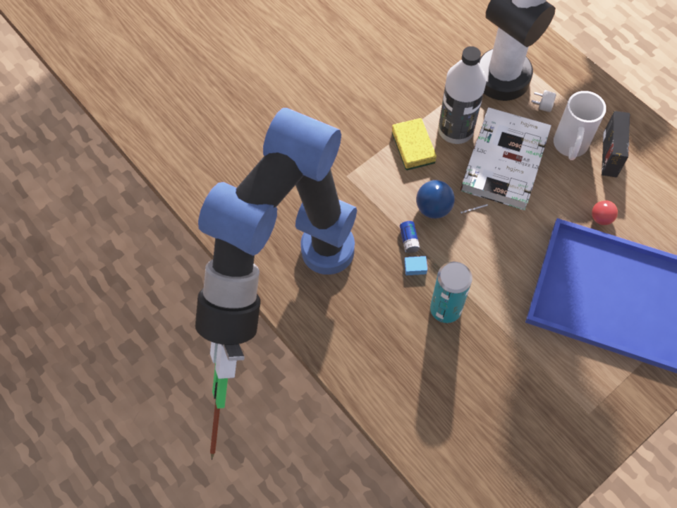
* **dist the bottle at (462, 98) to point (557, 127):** 0.8 ft
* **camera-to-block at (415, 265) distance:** 4.5 ft
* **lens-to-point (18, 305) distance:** 7.8 ft
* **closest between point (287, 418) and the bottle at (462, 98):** The bottle at (462, 98)
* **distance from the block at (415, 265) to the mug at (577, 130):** 1.2 ft
